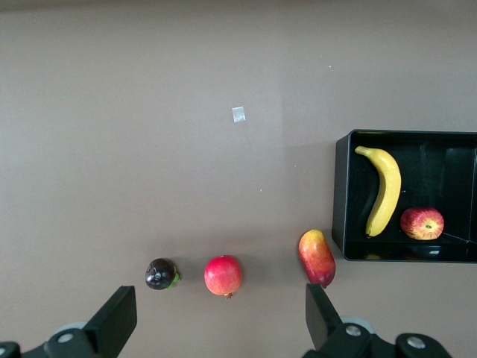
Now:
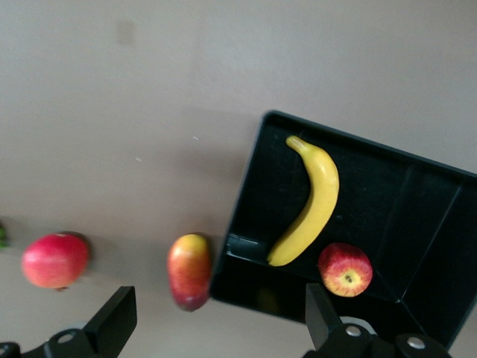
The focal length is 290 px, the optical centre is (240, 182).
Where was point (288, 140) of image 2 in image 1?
[356, 149]
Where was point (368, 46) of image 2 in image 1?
[385, 82]
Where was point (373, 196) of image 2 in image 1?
[421, 171]
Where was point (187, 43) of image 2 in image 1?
[277, 110]
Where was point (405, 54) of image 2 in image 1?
[409, 80]
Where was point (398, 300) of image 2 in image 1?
[467, 241]
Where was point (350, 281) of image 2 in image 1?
[430, 227]
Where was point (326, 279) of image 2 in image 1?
[413, 231]
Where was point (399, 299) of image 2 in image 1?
[467, 240]
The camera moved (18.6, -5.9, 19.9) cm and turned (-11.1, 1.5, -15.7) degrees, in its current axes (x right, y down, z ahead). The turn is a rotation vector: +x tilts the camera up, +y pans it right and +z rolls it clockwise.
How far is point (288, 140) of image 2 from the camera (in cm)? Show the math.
Same point in image 1: (356, 149)
Lens distortion: small
Without the rotation = (356, 149) rotated by (11.1, -1.5, 15.7) degrees = (363, 124)
Disparity in x = 363 − 288 = 75 px
Pixels from centre = 363 − 240 = 123 px
Depth = (focal length × move right − pixels from centre × move ahead) / disparity = (290 × 18.6 − 123 × 19.9) / 75 = (5394 − 2447.7) / 75 = 2946.3 / 75 = 39.3 cm
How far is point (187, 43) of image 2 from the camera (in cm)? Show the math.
Same point in image 1: (277, 110)
Lens distortion: small
Without the rotation = (277, 110) rotated by (11.1, -1.5, 15.7) degrees = (299, 61)
Disparity in x = 299 − 187 = 112 px
Pixels from centre = 299 − 240 = 59 px
Depth = (focal length × move right − pixels from centre × move ahead) / disparity = (290 × 18.6 − 59 × 19.9) / 112 = (5394 − 1174.1) / 112 = 4219.9 / 112 = 37.7 cm
